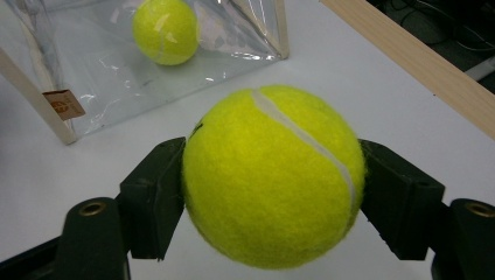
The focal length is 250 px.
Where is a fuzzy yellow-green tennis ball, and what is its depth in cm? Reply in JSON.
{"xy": [273, 162], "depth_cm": 6.9}
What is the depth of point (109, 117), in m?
0.248
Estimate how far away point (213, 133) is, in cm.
7.7
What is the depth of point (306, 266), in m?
0.194
